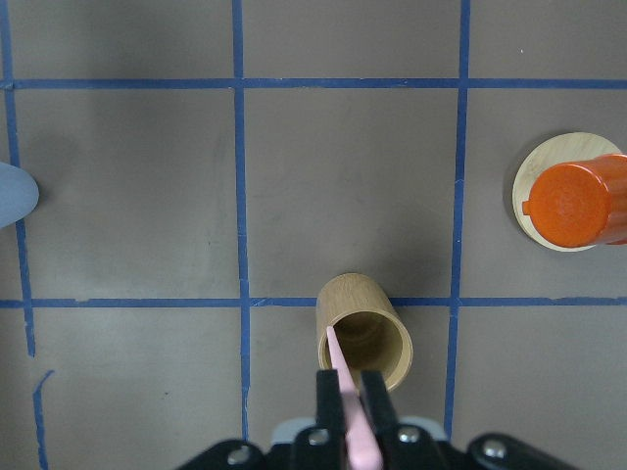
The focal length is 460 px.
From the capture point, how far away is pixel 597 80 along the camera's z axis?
0.492 metres

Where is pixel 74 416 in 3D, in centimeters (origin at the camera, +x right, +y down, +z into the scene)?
(-28.5, 21.5, 53.7)

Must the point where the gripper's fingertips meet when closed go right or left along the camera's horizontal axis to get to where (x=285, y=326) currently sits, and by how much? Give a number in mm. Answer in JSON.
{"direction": "left", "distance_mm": 46}

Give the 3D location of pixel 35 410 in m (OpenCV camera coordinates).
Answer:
(-0.331, 0.208, 0.535)

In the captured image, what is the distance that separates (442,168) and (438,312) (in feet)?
0.538

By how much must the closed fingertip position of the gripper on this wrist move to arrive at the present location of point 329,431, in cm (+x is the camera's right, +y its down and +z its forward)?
(-0.8, -0.7, -4.3)

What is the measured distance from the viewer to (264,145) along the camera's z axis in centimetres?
50.2

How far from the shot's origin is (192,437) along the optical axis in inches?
21.24

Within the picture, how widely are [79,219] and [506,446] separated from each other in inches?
20.28

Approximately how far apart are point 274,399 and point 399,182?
0.290 m

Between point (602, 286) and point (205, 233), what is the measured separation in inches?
17.96

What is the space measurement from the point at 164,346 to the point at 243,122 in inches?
10.66

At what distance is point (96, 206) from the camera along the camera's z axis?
510 mm

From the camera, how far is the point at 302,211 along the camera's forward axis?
511 millimetres

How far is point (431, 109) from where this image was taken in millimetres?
497

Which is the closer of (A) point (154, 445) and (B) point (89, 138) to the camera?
(B) point (89, 138)

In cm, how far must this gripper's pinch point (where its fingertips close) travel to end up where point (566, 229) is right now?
28.9

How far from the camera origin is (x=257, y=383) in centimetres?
53.2

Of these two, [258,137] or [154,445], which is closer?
[258,137]

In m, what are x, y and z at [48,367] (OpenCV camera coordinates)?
(-0.311, 0.155, 0.529)

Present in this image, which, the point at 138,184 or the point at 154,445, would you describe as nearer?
the point at 138,184

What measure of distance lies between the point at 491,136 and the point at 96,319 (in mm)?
490

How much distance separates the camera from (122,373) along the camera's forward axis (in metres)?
0.531

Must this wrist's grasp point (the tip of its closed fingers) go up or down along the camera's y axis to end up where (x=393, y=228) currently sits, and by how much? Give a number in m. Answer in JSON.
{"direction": "up", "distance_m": 0.065}

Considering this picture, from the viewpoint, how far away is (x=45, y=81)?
49.4 centimetres
